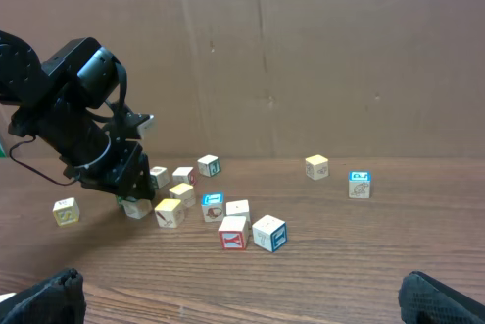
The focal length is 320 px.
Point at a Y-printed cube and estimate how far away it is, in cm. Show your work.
Position in the image: (269, 226)
Edge pixels: (269, 215), (269, 250)
Size in pixels = 250 - 215 = 35 px
True size: about 4.3 cm
Distance = focal length * true size / size in pixels = 320 * 4.3 / 35 = 39.3 cm
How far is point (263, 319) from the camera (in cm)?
30.2
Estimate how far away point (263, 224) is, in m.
0.391
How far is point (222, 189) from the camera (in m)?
0.554
